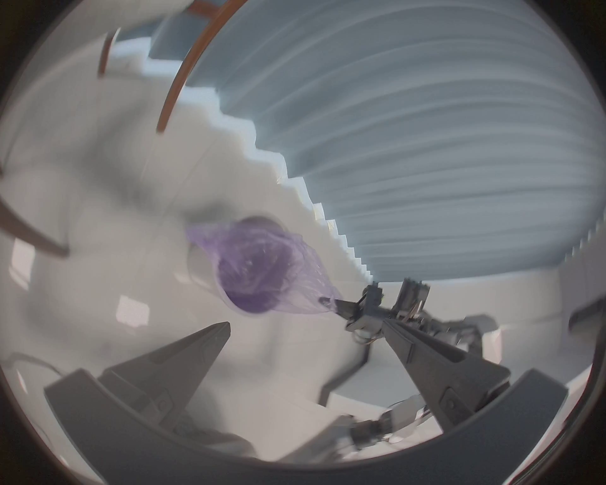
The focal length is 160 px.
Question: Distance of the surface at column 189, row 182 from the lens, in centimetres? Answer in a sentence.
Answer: The surface at column 189, row 182 has a depth from the camera of 41.1 cm.

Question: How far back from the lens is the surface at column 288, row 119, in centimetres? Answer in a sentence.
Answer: Relative to the camera, the surface at column 288, row 119 sits at a depth of 45.1 cm.

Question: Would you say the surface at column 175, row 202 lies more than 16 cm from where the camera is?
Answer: Yes.

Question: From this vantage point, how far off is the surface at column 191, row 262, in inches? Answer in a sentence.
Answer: The z-distance from the camera to the surface at column 191, row 262 is 15.4 in.

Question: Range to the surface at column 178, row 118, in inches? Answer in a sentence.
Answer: Along the camera's viewing axis, the surface at column 178, row 118 is 14.3 in out.

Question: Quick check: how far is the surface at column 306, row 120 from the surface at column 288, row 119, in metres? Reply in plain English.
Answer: Straight-line distance, the surface at column 306, row 120 to the surface at column 288, row 119: 0.069 m.

